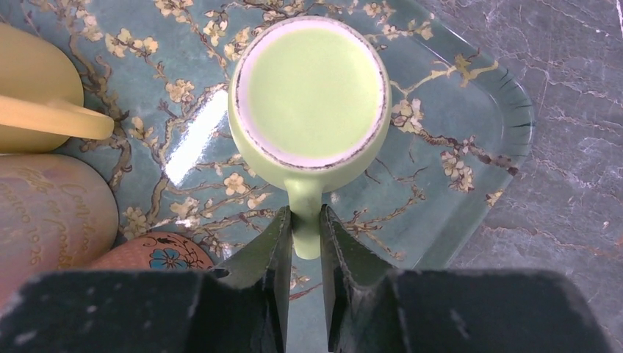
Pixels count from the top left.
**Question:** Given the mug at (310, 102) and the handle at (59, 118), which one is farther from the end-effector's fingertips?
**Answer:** The handle

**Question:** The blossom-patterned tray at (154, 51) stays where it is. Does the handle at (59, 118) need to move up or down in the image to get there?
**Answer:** Up

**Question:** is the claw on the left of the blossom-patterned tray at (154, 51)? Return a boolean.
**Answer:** False

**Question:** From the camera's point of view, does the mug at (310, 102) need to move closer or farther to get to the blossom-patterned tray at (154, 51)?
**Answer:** Farther

